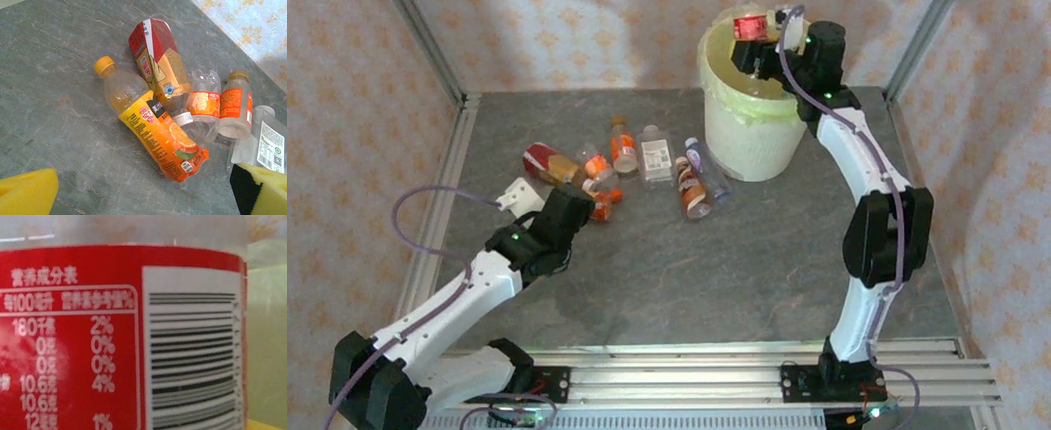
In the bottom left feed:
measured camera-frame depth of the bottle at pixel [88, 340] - 4.8 centimetres
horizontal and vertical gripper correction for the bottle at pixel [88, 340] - 0.2 centimetres left, 4.7 centimetres up
